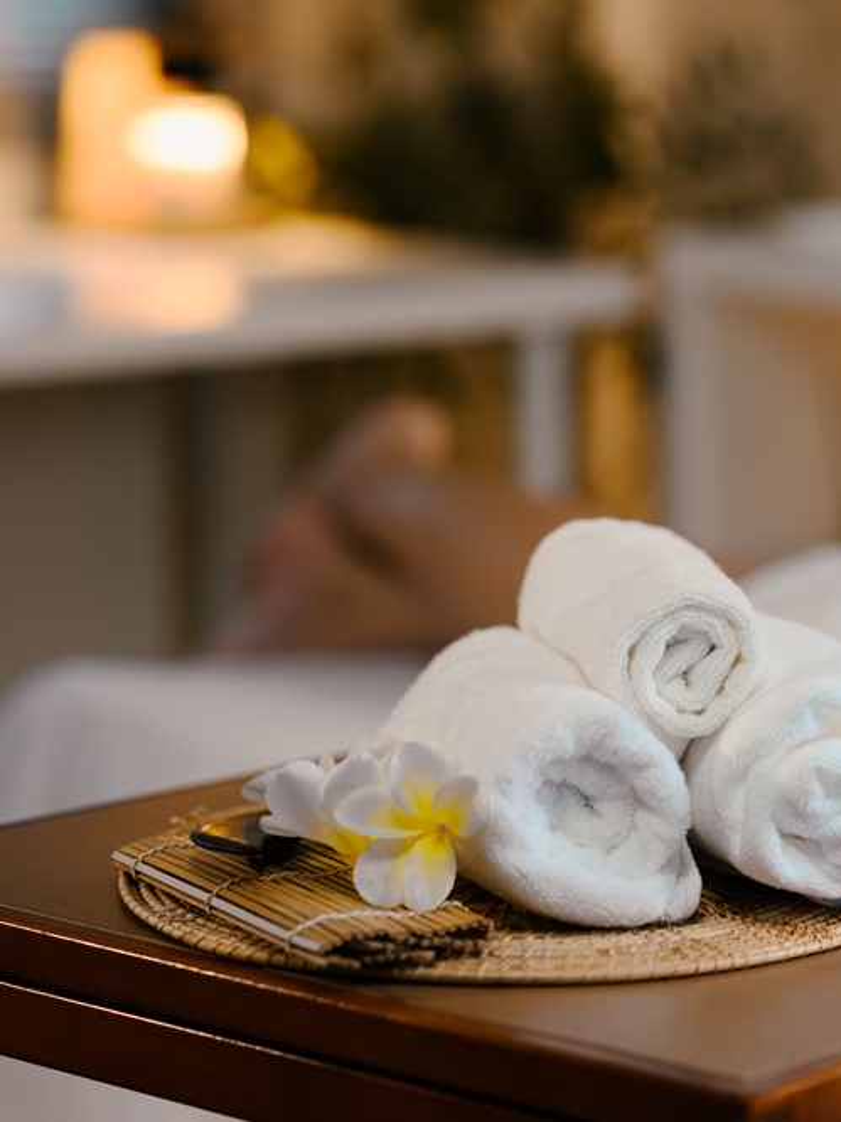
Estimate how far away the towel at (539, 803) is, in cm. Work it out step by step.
Edge pixels: (415, 680), (694, 911)
Actual size ≈ 16.3 cm
Size in the image = √((694 − 415)² + (911 − 680)²) = 362 px
Focal length ≈ 3980 px
Distance = focal length × actual size / size in the image = 3980 × 16.3 / 362 = 179.2 cm
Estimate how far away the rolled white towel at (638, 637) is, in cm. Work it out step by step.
Edge pixels: (545, 537), (746, 699)
Actual size ≈ 11.7 cm
Size in the image = √((746 − 545)² + (699 − 537)²) = 258 px
Distance = focal length × actual size / size in the image = 3980 × 11.7 / 258 = 180.5 cm
